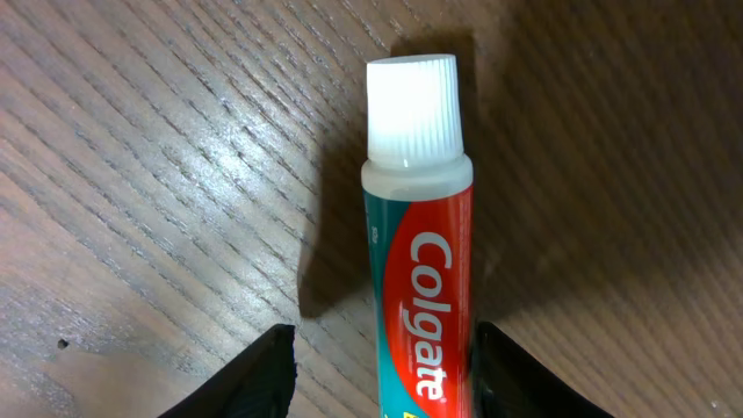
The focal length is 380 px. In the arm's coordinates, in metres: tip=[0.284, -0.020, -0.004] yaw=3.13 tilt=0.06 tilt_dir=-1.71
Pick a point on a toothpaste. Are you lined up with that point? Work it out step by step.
Toothpaste: pixel (416, 172)
Spot straight below the gripper: (370, 343)
Offset right in the image: about 0.008 m
Offset up in the image: about 0.047 m
Image right, in the arm's axes = (cos(yaw), sin(yaw)) = (cos(3.13), sin(3.13)) = (-1.000, 0.012)
Image up, in the arm's axes = (-sin(yaw), cos(yaw)) = (-0.012, -1.000)
Move = offset right * image right + offset up * image up = 0.008 * (-1.000, 0.012) + 0.047 * (-0.012, -1.000) = (-0.009, -0.047) m
Goal = tip + move = (0.284, -0.020) + (-0.009, -0.047) = (0.275, -0.067) m
Distance to move = sqrt((-0.009)^2 + (-0.047)^2) = 0.048 m
Lined up (within 0.02 m)? 0.048 >= 0.02, so no
